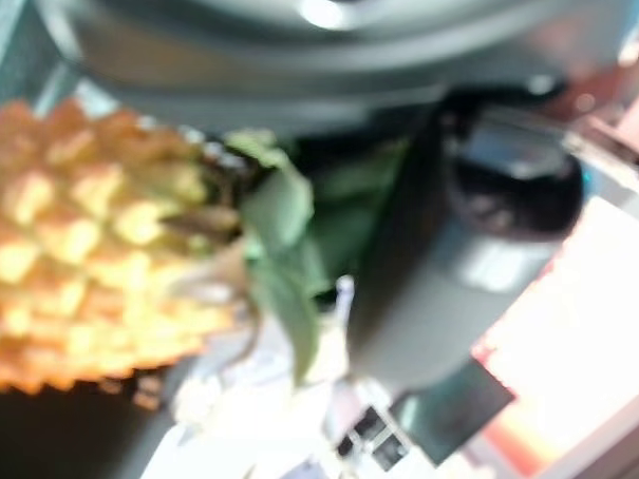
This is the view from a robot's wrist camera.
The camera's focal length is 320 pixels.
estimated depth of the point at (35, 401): 0.16 meters.
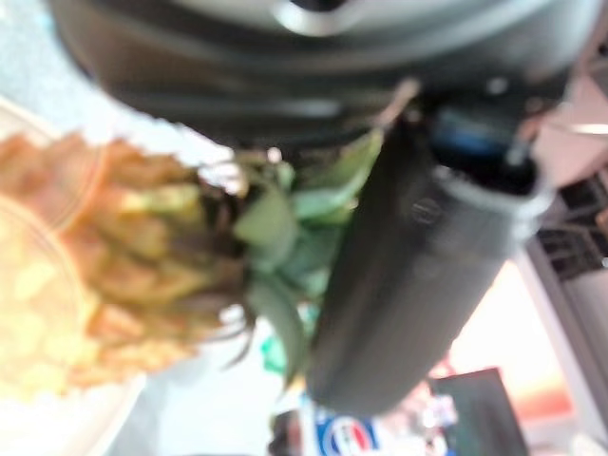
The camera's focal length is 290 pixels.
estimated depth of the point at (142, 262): 0.09 meters.
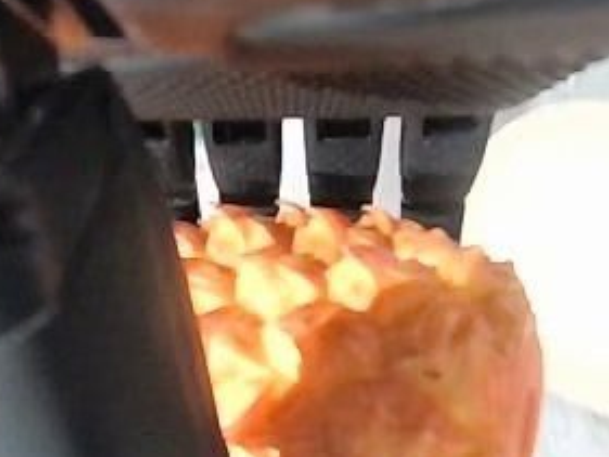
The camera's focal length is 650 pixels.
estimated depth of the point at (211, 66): 0.07 meters.
